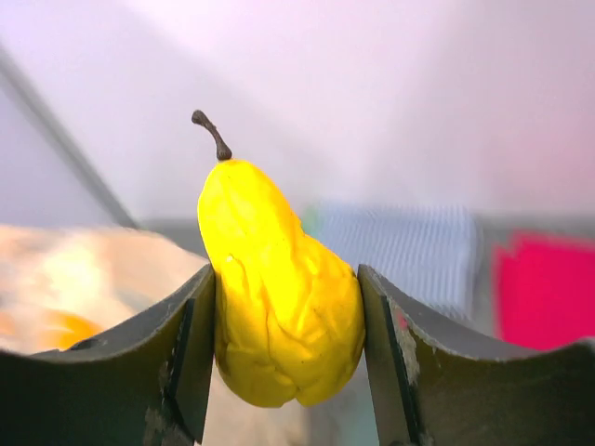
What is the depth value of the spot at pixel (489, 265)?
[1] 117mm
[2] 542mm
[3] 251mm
2
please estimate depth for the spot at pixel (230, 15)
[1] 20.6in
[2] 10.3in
1
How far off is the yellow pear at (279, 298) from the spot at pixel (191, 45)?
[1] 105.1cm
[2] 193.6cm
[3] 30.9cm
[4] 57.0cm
4
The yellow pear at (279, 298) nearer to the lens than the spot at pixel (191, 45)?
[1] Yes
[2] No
1
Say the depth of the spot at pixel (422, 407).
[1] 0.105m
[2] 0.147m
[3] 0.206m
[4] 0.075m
4
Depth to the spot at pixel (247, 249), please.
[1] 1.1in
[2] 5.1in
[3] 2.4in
2
